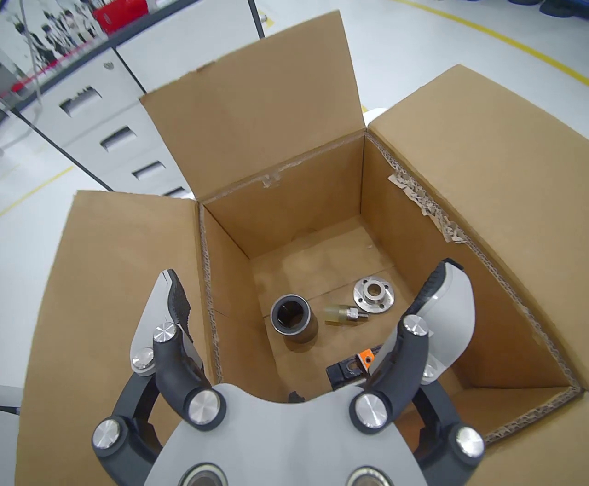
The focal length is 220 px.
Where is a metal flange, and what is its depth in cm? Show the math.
Position in the image: (373, 292)
Edge pixels: (353, 294), (393, 294)
Size in pixels = 393 - 353 = 40 px
Physical size ≈ 5.6 cm
Depth = focal length × physical size / size in pixels = 220 × 5.6 / 40 = 30.8 cm
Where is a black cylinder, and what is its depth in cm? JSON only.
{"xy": [293, 317], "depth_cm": 31.9}
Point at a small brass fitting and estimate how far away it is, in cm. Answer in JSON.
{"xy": [342, 314], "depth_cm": 31.3}
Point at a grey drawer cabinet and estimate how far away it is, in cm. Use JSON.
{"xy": [115, 135], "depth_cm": 65.4}
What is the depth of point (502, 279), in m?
0.158
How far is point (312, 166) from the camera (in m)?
0.296
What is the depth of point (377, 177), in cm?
28.2
